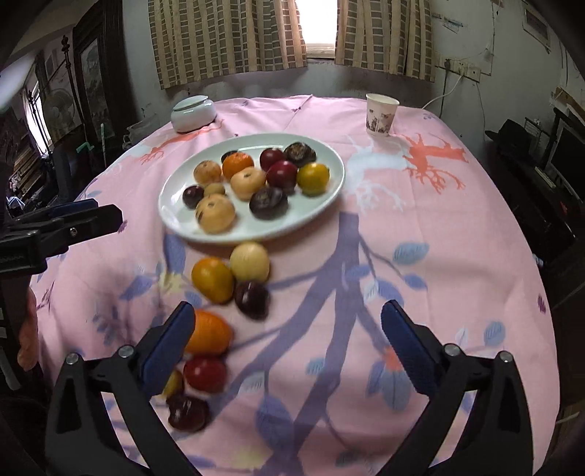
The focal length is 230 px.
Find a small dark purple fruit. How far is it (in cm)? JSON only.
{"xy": [251, 296], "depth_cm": 17.6}
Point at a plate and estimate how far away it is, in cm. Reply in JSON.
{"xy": [177, 217], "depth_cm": 26.6}
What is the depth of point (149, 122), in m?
0.929
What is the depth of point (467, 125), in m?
0.804
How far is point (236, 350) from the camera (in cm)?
16.4
